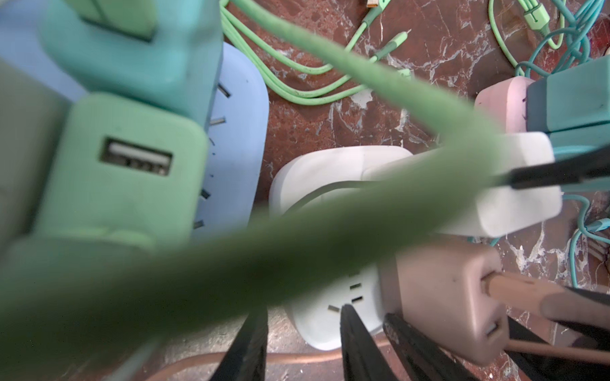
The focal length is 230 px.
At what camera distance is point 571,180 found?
0.070 meters

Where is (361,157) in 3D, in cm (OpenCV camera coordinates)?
(3.0, -1.7, 12.1)

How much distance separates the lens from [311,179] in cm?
11.2

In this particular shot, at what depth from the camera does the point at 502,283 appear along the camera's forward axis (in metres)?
0.085

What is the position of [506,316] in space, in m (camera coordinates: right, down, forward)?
(0.083, 0.049, 0.095)

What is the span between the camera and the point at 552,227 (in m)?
0.257

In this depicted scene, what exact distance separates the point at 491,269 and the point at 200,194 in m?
0.120

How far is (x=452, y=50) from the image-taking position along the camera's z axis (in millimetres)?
201

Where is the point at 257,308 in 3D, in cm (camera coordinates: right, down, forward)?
(-2.1, 4.7, 9.8)

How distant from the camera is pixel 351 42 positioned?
0.513 feet

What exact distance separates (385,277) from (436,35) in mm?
196

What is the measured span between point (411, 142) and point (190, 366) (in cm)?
19.7

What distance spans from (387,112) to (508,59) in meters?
0.174

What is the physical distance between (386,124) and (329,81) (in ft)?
0.175

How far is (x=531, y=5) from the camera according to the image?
233 millimetres

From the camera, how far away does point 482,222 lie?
78 millimetres

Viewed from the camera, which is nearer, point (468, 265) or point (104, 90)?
point (104, 90)

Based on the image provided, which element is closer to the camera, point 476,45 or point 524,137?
point 524,137

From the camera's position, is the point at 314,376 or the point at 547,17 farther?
the point at 547,17

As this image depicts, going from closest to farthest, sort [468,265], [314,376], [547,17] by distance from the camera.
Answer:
[468,265] → [314,376] → [547,17]

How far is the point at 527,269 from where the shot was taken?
237 mm

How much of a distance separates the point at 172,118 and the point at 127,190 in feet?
0.056

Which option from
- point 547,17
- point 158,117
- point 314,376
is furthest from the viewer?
point 547,17
